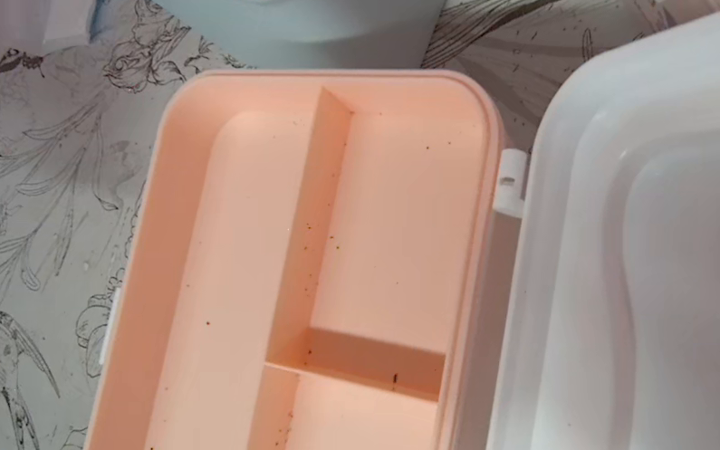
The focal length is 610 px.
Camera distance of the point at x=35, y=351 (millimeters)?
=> Around 498 mm.
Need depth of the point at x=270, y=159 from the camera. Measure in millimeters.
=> It's roughly 280 mm from the lens.
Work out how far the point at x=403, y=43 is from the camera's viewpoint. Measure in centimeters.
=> Approximately 36.3 cm.
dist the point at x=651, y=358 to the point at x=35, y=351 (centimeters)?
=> Around 46.7 cm.
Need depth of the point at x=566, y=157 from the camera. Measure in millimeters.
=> Depth: 198 mm.
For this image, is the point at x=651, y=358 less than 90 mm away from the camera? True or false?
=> false
